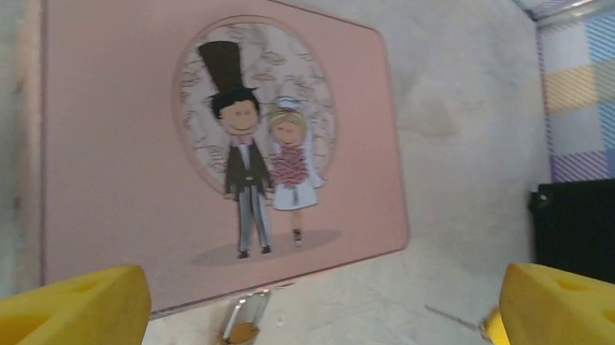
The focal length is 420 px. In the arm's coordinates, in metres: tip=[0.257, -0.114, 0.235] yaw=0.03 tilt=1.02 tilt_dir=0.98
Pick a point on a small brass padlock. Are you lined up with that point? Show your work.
Small brass padlock: at (237, 338)
Spot straight below the gripper: (65, 274)
Gap right in the image ~ 0.104 m
Gap up in the image ~ -0.042 m
Image right, in the arm's axes = (cos(yaw), sin(yaw)) = (cos(0.03), sin(0.03)) = (1.000, 0.030)
Image up, in the arm's axes = (-sin(yaw), cos(yaw)) = (-0.030, 1.000)
Move = gap right * image right + gap up * image up = 0.104 * (1.000, 0.030) + (-0.042) * (-0.030, 1.000) = (0.105, -0.039) m
Goal = tip + move = (0.257, -0.114) + (0.105, -0.039) = (0.362, -0.153) m
Distance to move = sqrt(0.105**2 + (-0.039)**2) = 0.112 m
Lined up (within 0.02 m)? 0.112 >= 0.02, so no
